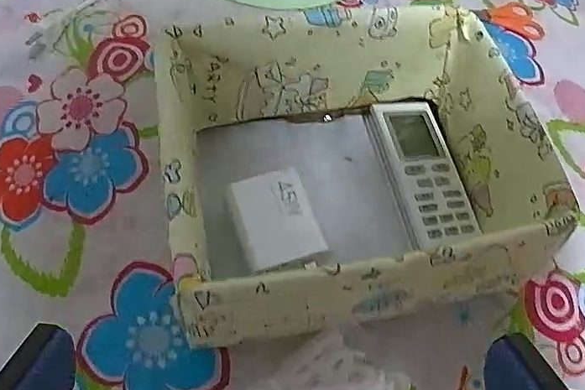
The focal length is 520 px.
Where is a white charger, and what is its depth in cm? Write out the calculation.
Pixel: (268, 206)
Edge pixels: (238, 231), (311, 208)
Span in the image = √((311 - 238)² + (231 - 208)²) = 77 px
Actual span ≈ 4.3 cm
Distance from the camera = focal length × actual span / span in the image = 520 × 4.3 / 77 = 29.0 cm
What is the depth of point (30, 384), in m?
0.088
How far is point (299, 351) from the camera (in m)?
0.277
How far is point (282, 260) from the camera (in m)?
0.271
